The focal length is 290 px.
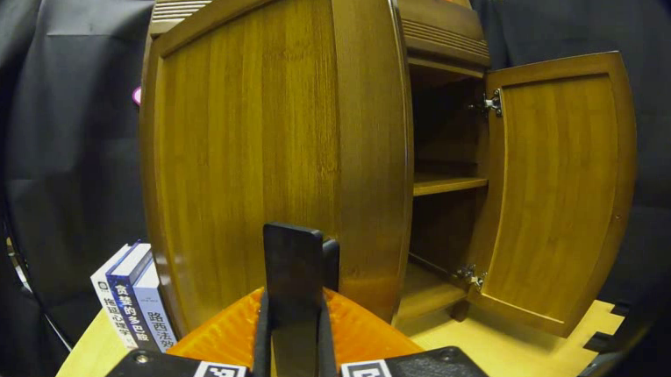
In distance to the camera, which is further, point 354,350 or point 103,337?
point 103,337

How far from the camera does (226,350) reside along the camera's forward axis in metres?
0.075

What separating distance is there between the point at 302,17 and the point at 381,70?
66 mm

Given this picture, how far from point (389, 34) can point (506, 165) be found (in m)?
0.395

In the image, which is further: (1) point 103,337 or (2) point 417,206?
(2) point 417,206

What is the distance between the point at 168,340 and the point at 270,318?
35.0cm

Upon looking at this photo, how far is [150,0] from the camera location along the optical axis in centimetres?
43.5

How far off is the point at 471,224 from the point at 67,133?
0.848 meters

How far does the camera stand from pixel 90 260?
457 mm

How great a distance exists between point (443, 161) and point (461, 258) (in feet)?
0.773

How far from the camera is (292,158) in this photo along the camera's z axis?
0.498ft

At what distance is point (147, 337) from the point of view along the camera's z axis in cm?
29.5

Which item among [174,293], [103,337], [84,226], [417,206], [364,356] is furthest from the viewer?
[417,206]

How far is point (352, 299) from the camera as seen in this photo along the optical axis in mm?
142

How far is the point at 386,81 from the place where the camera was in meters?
0.118

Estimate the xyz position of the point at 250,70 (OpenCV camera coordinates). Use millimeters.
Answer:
(-53, -85, 158)

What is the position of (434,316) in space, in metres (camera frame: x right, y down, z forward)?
(0.239, 0.335, 0.559)

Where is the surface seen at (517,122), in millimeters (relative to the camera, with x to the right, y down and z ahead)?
(299, -108, 369)

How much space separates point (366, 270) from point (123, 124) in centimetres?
63.3

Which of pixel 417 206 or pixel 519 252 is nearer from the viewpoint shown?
pixel 519 252

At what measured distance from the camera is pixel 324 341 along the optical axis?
0.284ft

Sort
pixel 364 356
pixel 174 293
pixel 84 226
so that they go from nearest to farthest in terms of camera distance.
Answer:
pixel 364 356 < pixel 174 293 < pixel 84 226

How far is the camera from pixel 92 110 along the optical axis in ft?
1.341
